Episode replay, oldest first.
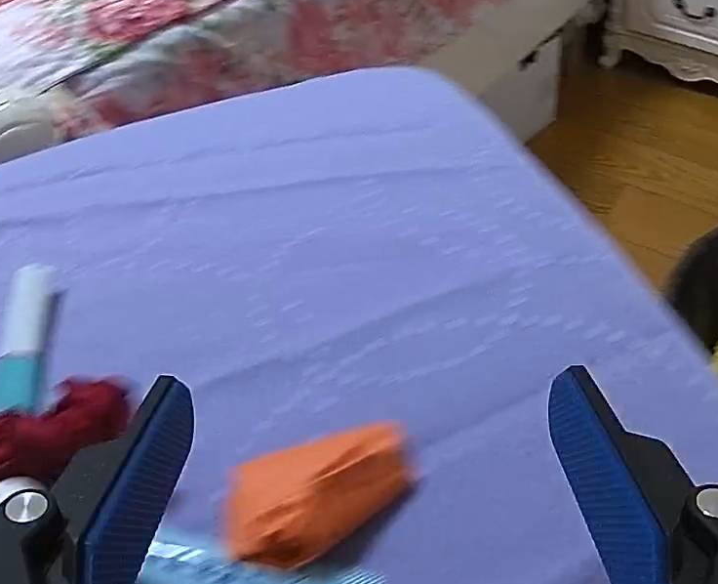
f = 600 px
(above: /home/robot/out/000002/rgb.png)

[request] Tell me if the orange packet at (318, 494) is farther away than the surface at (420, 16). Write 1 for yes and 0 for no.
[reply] 0
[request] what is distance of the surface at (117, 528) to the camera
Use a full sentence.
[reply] In camera coordinates, the surface at (117, 528) has a depth of 7.7 cm.
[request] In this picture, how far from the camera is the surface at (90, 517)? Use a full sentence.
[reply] The distance from the camera to the surface at (90, 517) comes out to 7.3 cm.
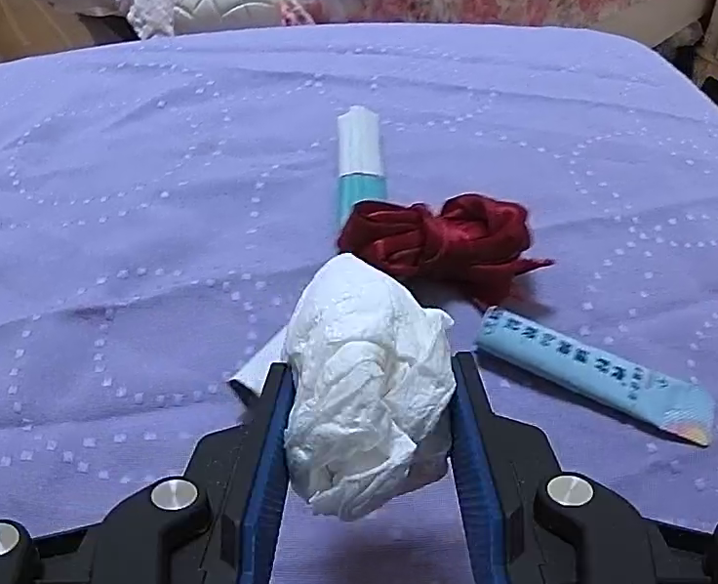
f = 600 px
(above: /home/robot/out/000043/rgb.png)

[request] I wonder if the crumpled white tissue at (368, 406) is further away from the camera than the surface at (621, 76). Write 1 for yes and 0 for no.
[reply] 0
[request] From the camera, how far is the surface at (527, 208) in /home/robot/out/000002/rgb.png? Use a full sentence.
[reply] The camera sees the surface at (527, 208) in /home/robot/out/000002/rgb.png at a depth of 24.6 cm.
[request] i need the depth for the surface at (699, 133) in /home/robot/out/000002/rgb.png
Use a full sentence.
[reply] The distance from the camera to the surface at (699, 133) in /home/robot/out/000002/rgb.png is 134.7 cm.
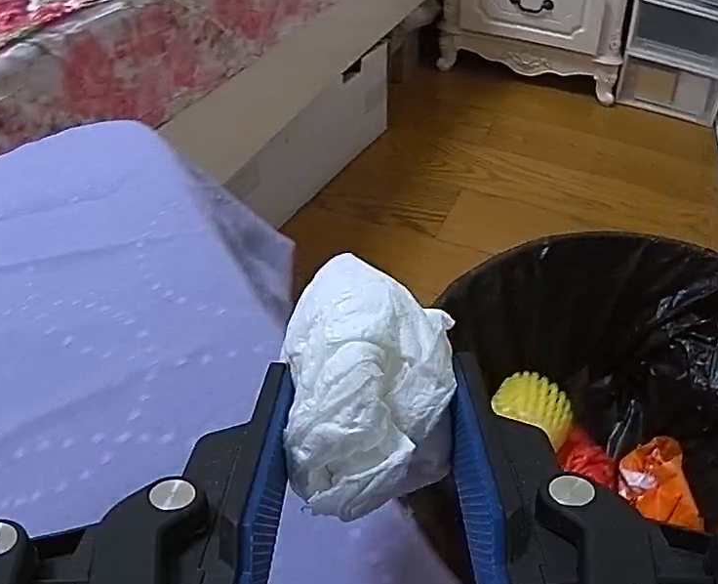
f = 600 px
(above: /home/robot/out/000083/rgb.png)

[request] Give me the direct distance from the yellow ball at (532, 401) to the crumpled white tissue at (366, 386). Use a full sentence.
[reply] Between the yellow ball at (532, 401) and the crumpled white tissue at (366, 386), the distance is 22.8 cm.
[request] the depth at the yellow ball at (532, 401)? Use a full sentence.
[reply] The image puts the yellow ball at (532, 401) at a depth of 30.6 cm.
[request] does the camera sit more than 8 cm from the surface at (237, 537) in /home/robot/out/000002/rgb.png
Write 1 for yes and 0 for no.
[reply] 1
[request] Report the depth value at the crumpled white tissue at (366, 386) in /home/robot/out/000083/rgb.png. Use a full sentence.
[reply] The z-distance from the camera to the crumpled white tissue at (366, 386) in /home/robot/out/000083/rgb.png is 10.1 cm.
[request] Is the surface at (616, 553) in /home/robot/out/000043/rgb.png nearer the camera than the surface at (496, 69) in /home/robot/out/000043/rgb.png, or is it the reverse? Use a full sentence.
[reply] The nearer to the camera, of the surface at (616, 553) in /home/robot/out/000043/rgb.png and the surface at (496, 69) in /home/robot/out/000043/rgb.png, is the surface at (616, 553) in /home/robot/out/000043/rgb.png.
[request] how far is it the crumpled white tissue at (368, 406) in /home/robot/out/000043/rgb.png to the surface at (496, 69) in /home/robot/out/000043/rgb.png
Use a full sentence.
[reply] The Euclidean distance from the crumpled white tissue at (368, 406) in /home/robot/out/000043/rgb.png to the surface at (496, 69) in /home/robot/out/000043/rgb.png measures 28.4 cm.
